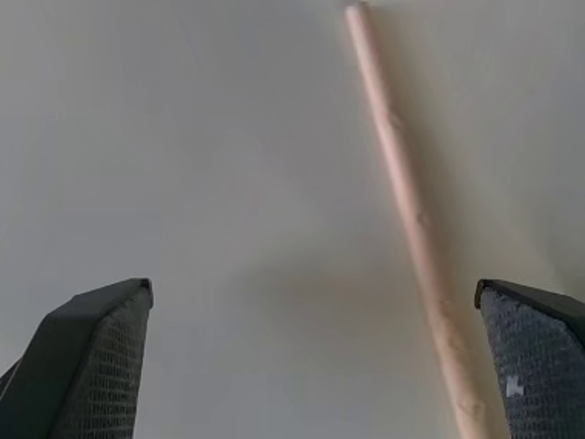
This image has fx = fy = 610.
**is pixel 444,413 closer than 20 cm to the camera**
Yes.

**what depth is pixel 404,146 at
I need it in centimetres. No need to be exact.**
12 cm.

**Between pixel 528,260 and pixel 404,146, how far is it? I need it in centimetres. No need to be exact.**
3 cm.

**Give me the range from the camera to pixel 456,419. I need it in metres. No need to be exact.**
0.12 m.

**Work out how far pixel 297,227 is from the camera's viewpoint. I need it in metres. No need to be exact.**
0.12 m.

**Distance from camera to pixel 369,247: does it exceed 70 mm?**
Yes.

